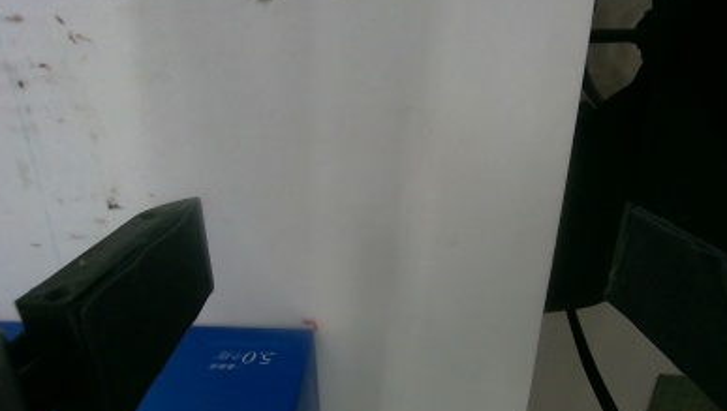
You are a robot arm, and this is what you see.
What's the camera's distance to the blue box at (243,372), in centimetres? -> 22.3 centimetres
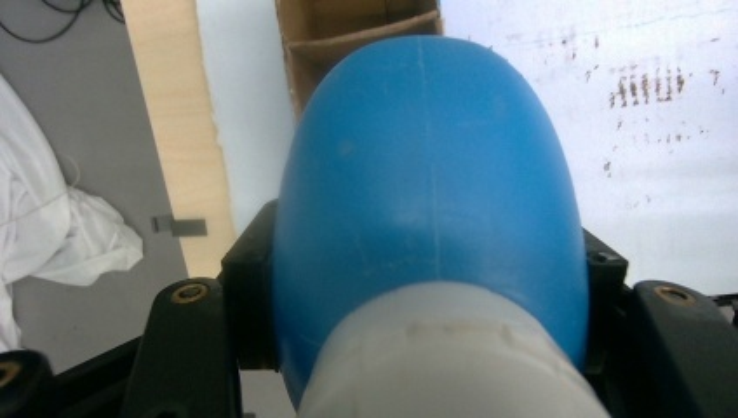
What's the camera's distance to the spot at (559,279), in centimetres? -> 7.0 centimetres
